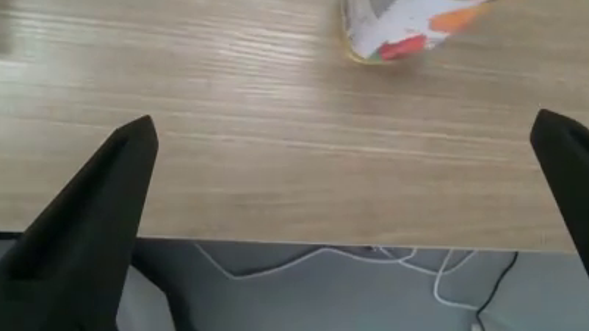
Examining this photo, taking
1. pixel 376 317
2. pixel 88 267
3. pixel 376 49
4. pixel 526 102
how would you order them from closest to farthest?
pixel 88 267
pixel 376 49
pixel 526 102
pixel 376 317

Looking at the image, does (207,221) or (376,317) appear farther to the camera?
(376,317)

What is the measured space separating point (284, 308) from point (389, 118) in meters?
0.723

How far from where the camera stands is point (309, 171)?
1.061 ft

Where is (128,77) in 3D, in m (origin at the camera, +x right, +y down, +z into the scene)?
(-0.105, -0.056, 0.304)

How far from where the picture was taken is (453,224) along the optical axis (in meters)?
0.342

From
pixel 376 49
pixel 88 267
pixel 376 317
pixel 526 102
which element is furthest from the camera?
pixel 376 317

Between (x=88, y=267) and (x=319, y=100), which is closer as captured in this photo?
(x=88, y=267)

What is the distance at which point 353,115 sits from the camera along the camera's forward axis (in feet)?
1.086

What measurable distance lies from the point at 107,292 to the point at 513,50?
0.353 meters

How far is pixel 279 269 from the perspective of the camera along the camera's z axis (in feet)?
3.235

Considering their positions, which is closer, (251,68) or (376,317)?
(251,68)

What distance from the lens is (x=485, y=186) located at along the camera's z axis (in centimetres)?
34.8

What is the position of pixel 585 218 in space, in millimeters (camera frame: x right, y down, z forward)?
(64, 12, 103)

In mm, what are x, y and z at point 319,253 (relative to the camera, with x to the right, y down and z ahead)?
(53, 184, 1011)

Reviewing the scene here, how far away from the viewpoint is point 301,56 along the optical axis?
32.5 cm

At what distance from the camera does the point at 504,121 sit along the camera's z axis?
35.5 cm

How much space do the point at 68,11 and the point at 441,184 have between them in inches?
10.78

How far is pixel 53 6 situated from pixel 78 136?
0.272 ft

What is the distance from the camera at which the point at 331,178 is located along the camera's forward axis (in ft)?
1.070

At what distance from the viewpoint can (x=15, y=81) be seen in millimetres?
292

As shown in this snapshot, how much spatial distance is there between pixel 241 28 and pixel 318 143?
0.301 feet

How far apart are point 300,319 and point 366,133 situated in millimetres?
730
